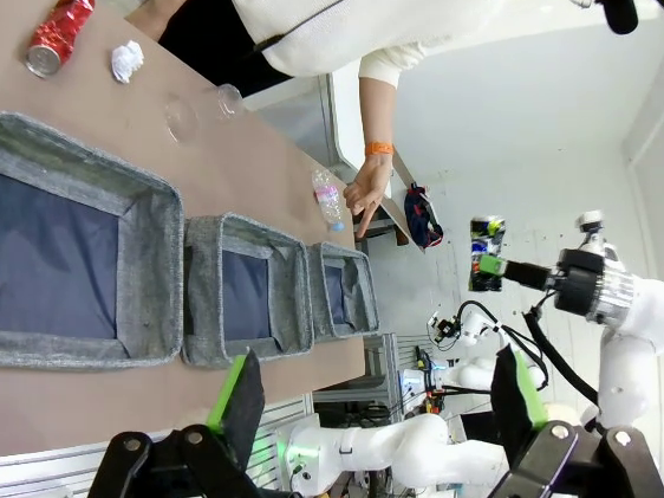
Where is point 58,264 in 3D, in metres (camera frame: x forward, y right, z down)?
(0.423, -0.314, 0.018)

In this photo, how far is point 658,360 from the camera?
2.593 meters

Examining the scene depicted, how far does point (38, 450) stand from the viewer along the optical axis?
34.9 centimetres

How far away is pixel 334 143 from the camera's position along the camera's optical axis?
4.669ft

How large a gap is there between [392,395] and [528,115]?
2.062 meters

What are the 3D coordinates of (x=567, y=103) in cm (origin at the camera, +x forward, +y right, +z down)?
(248.5, 158.3, -98.8)

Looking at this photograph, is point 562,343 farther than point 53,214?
Yes

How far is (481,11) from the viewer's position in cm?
70.0

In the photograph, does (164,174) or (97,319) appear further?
(164,174)

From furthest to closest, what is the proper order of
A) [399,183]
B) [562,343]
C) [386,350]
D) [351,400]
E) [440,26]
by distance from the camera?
1. [562,343]
2. [399,183]
3. [351,400]
4. [386,350]
5. [440,26]

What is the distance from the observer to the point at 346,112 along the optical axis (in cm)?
151.7

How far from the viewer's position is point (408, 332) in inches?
138.59

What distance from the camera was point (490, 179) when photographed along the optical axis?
3.412 meters

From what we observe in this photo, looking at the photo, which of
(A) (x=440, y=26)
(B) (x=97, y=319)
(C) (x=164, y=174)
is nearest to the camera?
(B) (x=97, y=319)

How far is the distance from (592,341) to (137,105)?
345.7cm

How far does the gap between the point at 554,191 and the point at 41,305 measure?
3.569 metres

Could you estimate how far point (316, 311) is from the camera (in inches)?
36.15

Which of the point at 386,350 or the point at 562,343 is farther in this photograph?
the point at 562,343

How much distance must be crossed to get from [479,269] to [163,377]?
47.4cm

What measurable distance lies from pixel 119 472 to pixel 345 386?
215.8 centimetres

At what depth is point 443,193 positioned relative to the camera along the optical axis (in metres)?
3.554

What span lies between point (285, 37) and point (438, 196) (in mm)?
2971

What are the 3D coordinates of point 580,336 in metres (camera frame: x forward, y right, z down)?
(2.969, 1.968, 0.701)
